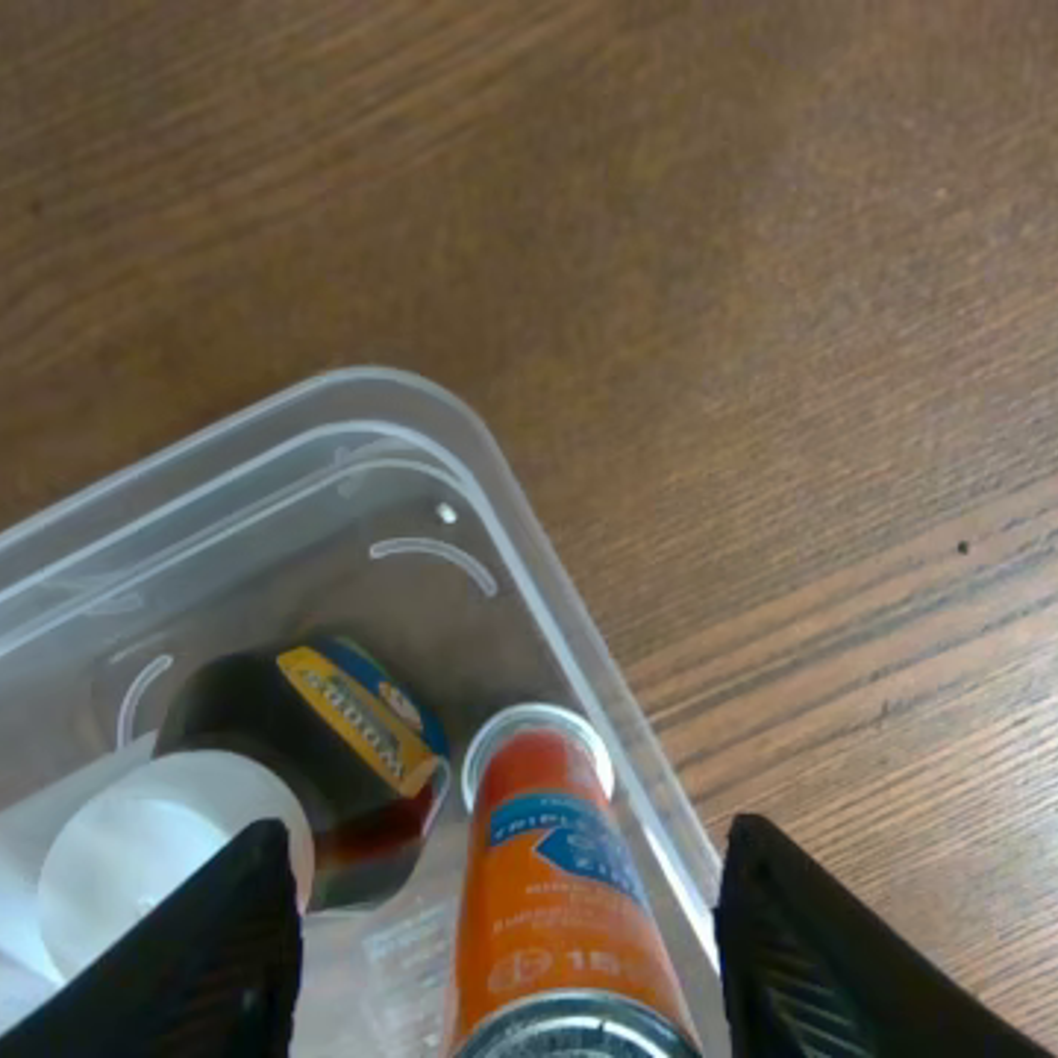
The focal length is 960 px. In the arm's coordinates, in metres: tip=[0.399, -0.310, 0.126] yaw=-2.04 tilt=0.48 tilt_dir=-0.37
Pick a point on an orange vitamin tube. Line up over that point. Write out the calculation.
Orange vitamin tube: at (562, 965)
Where the gripper would land: (540, 685)
Offset right in the picture ≈ 0.006 m
Offset up in the picture ≈ -0.010 m
Picture right, in the arm's axes = (cos(yaw), sin(yaw)) = (cos(-2.04), sin(-2.04)) = (-0.452, -0.892)
Picture up, in the arm's axes = (-sin(yaw), cos(yaw)) = (0.892, -0.452)
Move = offset right × picture right + offset up × picture up = 0.006 × (-0.452, -0.892) + (-0.010) × (0.892, -0.452) = (-0.012, -0.001) m
Target = tip + move = (0.399, -0.310) + (-0.012, -0.001) = (0.387, -0.311) m
Distance to move = √((-0.012)² + (-0.001)²) = 0.012 m
Already lined up (within 0.02 m)? 0.012 < 0.02, so yes
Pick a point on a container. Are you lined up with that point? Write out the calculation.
Container: at (327, 515)
Where the gripper would land: (540, 685)
Offset right in the picture ≈ -0.051 m
Offset up in the picture ≈ 0.040 m
Picture right, in the arm's axes = (cos(yaw), sin(yaw)) = (cos(-2.04), sin(-2.04)) = (-0.452, -0.892)
Picture up, in the arm's axes = (-sin(yaw), cos(yaw)) = (0.892, -0.452)
Move = offset right × picture right + offset up × picture up = -0.051 × (-0.452, -0.892) + 0.040 × (0.892, -0.452) = (0.059, 0.027) m
Target = tip + move = (0.399, -0.310) + (0.059, 0.027) = (0.458, -0.283) m
Distance to move = √(0.059² + 0.027²) = 0.065 m
Lined up (within 0.02 m)? 0.065 ≥ 0.02, so no
